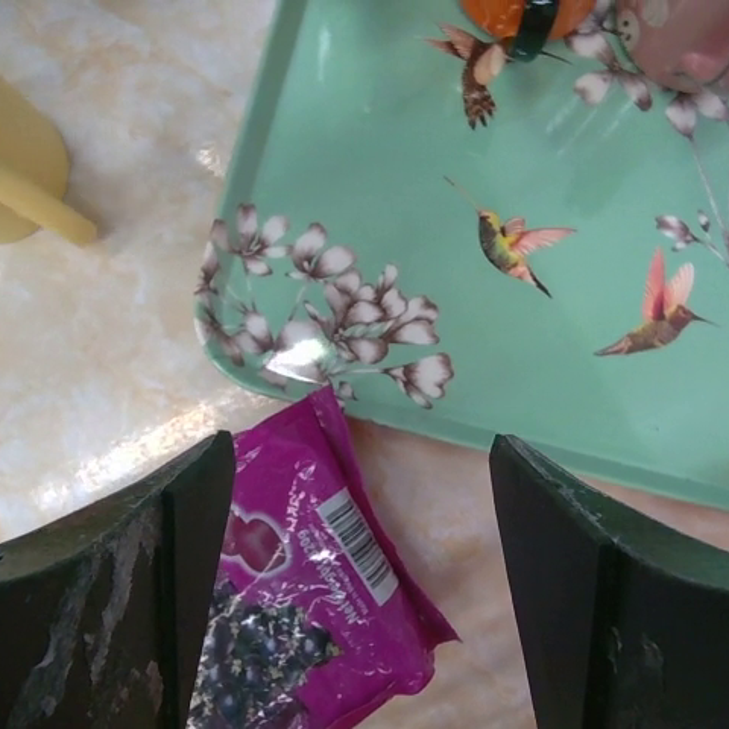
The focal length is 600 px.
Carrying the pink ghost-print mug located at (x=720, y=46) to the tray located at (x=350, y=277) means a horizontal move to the left in the frame.
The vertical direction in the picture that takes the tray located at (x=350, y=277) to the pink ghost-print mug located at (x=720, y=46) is up.
